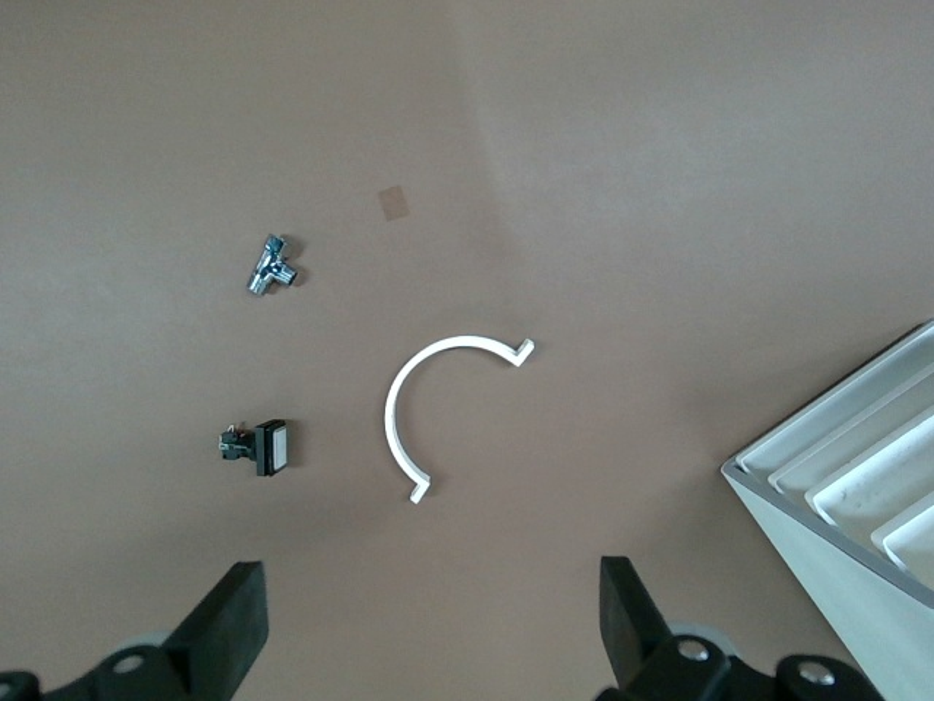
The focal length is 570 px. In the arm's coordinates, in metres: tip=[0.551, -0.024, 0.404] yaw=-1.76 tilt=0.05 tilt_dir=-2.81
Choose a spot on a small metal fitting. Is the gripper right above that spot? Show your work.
Small metal fitting: at (270, 270)
Going straight down, the gripper lands at: (451, 366)
Gap right in the image ≈ -0.170 m
Gap up in the image ≈ 0.097 m
Image right, in the arm's axes = (cos(yaw), sin(yaw)) = (cos(-1.76), sin(-1.76)) = (-0.188, -0.982)
Image up, in the arm's axes = (-sin(yaw), cos(yaw)) = (0.982, -0.188)
Move = gap right × image right + gap up × image up = -0.170 × (-0.188, -0.982) + 0.097 × (0.982, -0.188) = (0.127, 0.149) m
Target = tip + move = (0.551, -0.024) + (0.127, 0.149) = (0.678, 0.125) m
Length of the move = √(0.127² + 0.149²) = 0.196 m
Lined up (within 0.02 m)? 0.196 ≥ 0.02, so no
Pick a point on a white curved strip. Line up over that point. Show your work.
White curved strip: at (517, 357)
Going straight down, the gripper lands at: (451, 366)
Gap right in the image ≈ 0.064 m
Gap up in the image ≈ 0.010 m
Image right, in the arm's axes = (cos(yaw), sin(yaw)) = (cos(-1.76), sin(-1.76)) = (-0.188, -0.982)
Image up, in the arm's axes = (-sin(yaw), cos(yaw)) = (0.982, -0.188)
Move = gap right × image right + gap up × image up = 0.064 × (-0.188, -0.982) + 0.010 × (0.982, -0.188) = (-0.002, -0.065) m
Target = tip + move = (0.551, -0.024) + (-0.002, -0.065) = (0.549, -0.089) m
Length of the move = √((-0.002)² + (-0.065)²) = 0.065 m
Lined up already (within 0.02 m)? 0.065 ≥ 0.02, so no
